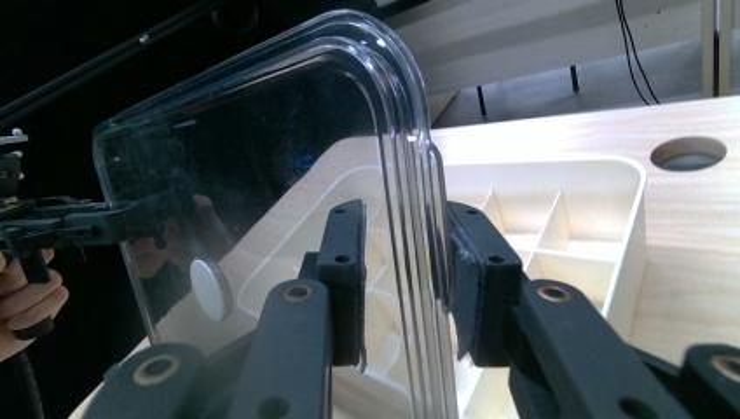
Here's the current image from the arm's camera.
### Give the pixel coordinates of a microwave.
not visible

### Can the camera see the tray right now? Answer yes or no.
yes

